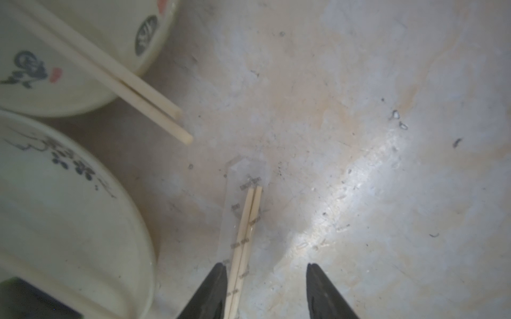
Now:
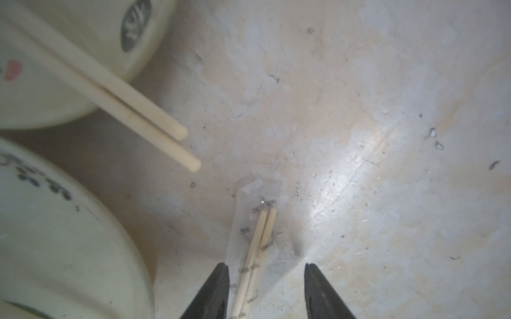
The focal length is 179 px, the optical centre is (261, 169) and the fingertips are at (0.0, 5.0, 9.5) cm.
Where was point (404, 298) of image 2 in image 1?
[390, 278]
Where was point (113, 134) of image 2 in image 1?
[126, 124]
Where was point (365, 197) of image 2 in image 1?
[341, 176]
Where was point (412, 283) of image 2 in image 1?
[396, 261]
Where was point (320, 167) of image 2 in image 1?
[298, 148]
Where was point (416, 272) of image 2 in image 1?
[399, 251]
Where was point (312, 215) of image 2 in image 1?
[295, 193]
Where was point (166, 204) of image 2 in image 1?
[168, 184]
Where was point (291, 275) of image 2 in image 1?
[280, 253]
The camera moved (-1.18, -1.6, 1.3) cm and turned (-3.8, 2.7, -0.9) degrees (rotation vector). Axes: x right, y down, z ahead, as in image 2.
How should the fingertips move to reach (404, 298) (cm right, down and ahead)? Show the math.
In image 1: (390, 278)
Lens distortion: small
With the camera's turn undone = (390, 278) rotated by (3.8, -2.7, 0.9) degrees = (372, 261)
Parallax in y = 261 - 298 = -37 px
Pixels from centre = 261 - 169 = 92 px
Depth = (focal length * move down - pixels from centre * move ahead) / parallax = (179 * (-1.6) - 92 * 1.3) / (-37) = (-286.4 - 119.6) / (-37) = -406 / (-37) = 11.0 cm
Right of the camera ~ 8.8 cm
Down from the camera ~ 7.5 cm
Offset = (right, down, depth) - fingertips = (8.8, 7.5, 11.0) - (0.0, 5.0, 9.5) = (8.8, 2.5, 1.5) cm
Between the fingers? no
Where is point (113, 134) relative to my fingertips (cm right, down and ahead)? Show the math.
In image 1: (126, 124)
Lens distortion: small
With the camera's turn undone = (126, 124) rotated by (3.8, -2.7, 0.9) degrees = (110, 107)
Parallax in y = 107 - 134 = -27 px
Pixels from centre = 107 - 169 = -62 px
Depth = (focal length * move down - pixels from centre * move ahead) / parallax = (179 * (-1.6) - (-62) * 1.3) / (-27) = (-286.4 - (-80.6)) / (-27) = -205.8 / (-27) = 7.6 cm
Right of the camera = (x - centre x) * depth / focal length = (113 - 261) * 7.6 / 179 = -6.3 cm
Down from the camera = (y - centre y) * depth / focal length = (134 - 169) * 7.6 / 179 = -1.5 cm
Offset = (right, down, depth) - fingertips = (-6.3, -1.5, 7.6) - (0.0, 5.0, 9.5) = (-6.3, -6.5, -1.9) cm
Between the fingers? no
